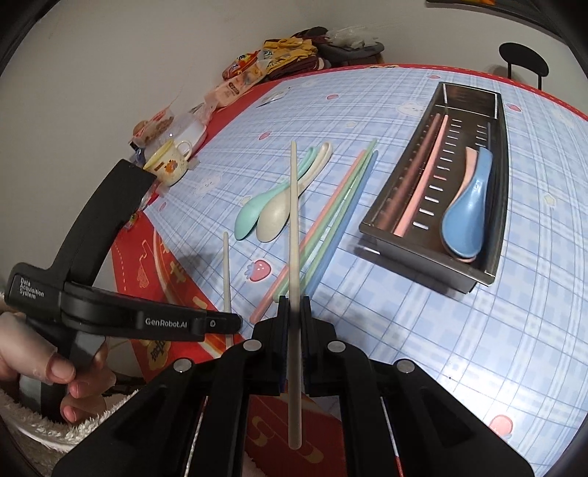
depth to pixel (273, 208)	0.24 metres.
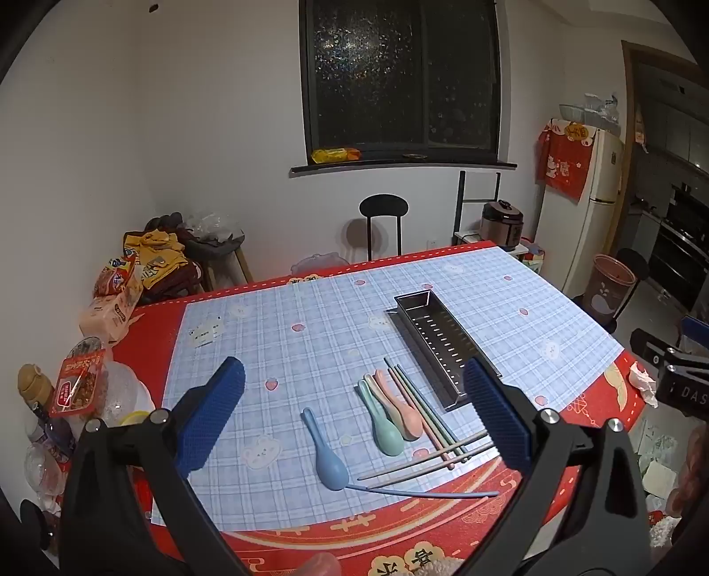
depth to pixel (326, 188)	1.39 metres.
